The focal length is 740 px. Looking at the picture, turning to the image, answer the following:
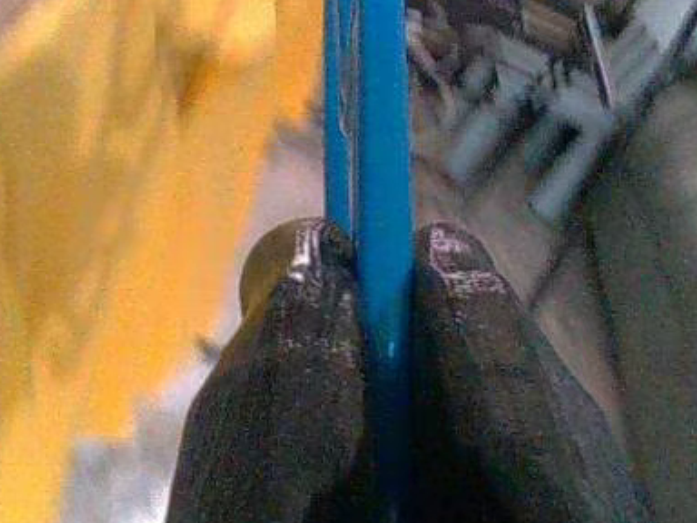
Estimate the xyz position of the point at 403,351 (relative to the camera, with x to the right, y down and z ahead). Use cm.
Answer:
(0.5, 0.9, 7.5)

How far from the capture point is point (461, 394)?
66 mm

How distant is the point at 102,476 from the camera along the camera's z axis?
0.865 meters

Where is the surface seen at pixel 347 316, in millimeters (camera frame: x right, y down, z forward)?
(0, 6, 76)

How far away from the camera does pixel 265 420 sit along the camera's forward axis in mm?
62

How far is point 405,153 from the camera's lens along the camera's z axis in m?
0.087

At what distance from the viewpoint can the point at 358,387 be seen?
0.230 ft

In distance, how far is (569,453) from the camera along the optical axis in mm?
58

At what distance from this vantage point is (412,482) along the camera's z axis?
0.232 ft

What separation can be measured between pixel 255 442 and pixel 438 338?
0.020 metres

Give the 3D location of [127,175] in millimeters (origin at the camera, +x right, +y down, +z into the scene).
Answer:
(-108, -42, 348)

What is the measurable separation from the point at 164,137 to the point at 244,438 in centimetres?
31.7

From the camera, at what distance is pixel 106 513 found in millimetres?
839

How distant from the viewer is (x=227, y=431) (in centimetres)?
6.2

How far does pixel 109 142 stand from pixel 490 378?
29.7cm

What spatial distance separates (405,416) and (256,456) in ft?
0.062
